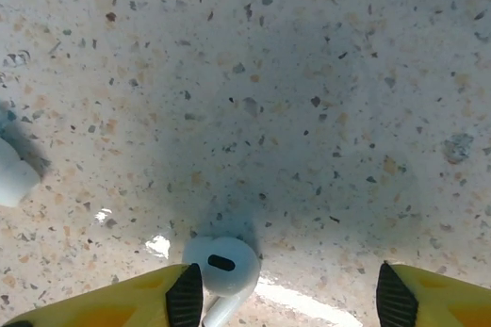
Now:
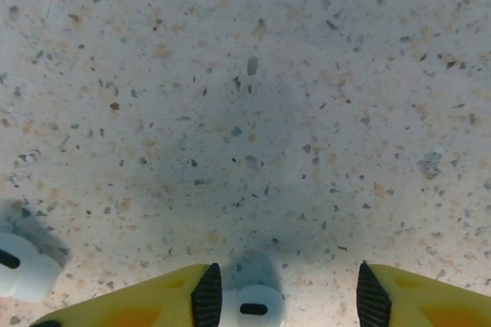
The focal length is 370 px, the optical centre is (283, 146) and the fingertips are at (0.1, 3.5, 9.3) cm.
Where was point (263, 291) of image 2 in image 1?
[240, 246]
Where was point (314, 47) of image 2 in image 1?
out of view
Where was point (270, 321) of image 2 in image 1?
[242, 279]
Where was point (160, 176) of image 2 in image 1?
[150, 103]
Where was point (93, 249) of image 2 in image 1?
[74, 166]
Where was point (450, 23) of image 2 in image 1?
out of view
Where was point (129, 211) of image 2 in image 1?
[113, 134]
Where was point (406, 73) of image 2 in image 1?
[453, 33]
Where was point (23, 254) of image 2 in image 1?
[0, 157]
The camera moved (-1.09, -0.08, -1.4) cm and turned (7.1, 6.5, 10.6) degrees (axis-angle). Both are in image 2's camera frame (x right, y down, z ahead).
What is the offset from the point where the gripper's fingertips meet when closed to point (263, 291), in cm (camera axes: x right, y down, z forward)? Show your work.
Same point in image 1: (240, 246)
Lens distortion: small
Corrected for the turn = (240, 246) rotated by (-7.1, -6.5, -10.6) degrees = (219, 310)
Disparity in x = 219 - 263 = -44 px
Pixels from centre = 219 - 283 = -64 px
Depth = (focal length · move right - pixels from centre · move ahead) / disparity = (370 · (-1.09) - (-64) · (-1.4)) / (-44) = (-403.3 - 89.6) / (-44) = -492.9 / (-44) = 11.2 cm
Right of the camera = (x - centre x) · depth / focal length = (263 - 283) · 11.2 / 370 = -0.6 cm
Down from the camera = (y - centre y) · depth / focal length = (291 - 146) · 11.2 / 370 = 4.4 cm
From the fingertips = (right, down, depth) - fingertips = (-0.6, 4.4, 11.2) - (0.1, 3.5, 9.3) = (-0.7, 0.9, 1.9) cm
Is that point where the fingertips would close? maybe
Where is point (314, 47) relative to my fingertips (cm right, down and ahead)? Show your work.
Same point in image 1: out of view, so can't triangulate
Depth by eye ≈ 11.0 cm
Right of the camera = (x - centre x) · depth / focal length = (314 - 283) · 11.0 / 370 = 0.9 cm
Down from the camera = (y - centre y) · depth / focal length = (47 - 146) · 11.0 / 370 = -2.9 cm
From the fingertips = (right, down, depth) - fingertips = (0.9, -2.9, 11.0) - (0.1, 3.5, 9.3) = (0.8, -6.4, 1.7) cm
Is that point where the fingertips would close? no
